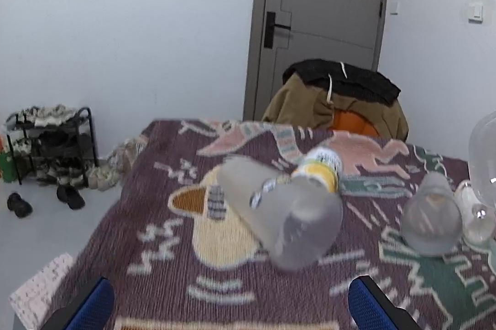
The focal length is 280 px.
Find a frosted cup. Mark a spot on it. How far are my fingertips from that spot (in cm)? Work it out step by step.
Where the fingertips would meet: at (228, 268), depth ≈ 13.1 cm
Frosted cup: at (294, 217), depth ≈ 23.5 cm
Forward = object depth - fingertip depth = 23.5 - 13.1 = 10.4 cm
Right of the fingertips ≈ 5.5 cm
Down from the fingertips ≈ -1.6 cm
Total distance = √(forward² + right² + down²) = √(10.4² + 5.5² + (-1.6)²) = 11.9 cm
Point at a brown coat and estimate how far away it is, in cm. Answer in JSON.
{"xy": [304, 105], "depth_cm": 104.5}
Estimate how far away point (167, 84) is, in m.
1.639
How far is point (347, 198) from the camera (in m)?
0.397
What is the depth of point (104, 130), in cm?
176.6
